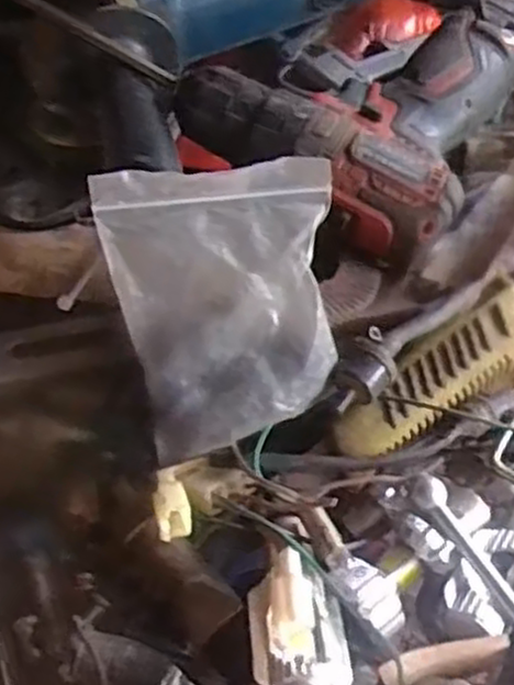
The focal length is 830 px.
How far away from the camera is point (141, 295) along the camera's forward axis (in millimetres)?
345

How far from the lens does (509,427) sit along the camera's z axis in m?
0.370

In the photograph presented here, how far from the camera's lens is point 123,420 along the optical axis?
377 millimetres

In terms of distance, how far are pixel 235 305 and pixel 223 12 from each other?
0.220 metres

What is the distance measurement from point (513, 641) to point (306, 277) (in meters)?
0.156

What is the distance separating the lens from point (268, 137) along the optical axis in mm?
394

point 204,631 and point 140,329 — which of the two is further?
point 140,329

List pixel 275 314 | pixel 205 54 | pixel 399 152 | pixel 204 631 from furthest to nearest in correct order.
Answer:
pixel 205 54
pixel 399 152
pixel 275 314
pixel 204 631

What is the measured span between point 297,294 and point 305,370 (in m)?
0.032

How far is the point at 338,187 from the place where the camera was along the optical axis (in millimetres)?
379

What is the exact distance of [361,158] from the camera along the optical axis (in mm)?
378

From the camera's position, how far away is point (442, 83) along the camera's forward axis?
42.5 centimetres

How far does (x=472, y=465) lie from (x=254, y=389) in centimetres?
11.0

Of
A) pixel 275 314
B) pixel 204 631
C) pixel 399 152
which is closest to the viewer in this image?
pixel 204 631

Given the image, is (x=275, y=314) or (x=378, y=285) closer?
(x=275, y=314)

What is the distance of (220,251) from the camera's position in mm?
338

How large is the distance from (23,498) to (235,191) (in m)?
0.168

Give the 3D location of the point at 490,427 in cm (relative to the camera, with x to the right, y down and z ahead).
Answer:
(10.1, 3.7, 36.7)

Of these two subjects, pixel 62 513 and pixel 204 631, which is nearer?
pixel 204 631

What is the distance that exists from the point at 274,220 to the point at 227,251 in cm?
2.4

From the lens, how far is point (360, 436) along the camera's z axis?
0.361m

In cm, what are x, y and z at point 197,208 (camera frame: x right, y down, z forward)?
(-2.6, -5.7, 34.8)

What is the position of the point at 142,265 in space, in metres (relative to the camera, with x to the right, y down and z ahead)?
(-0.048, -0.032, 0.341)
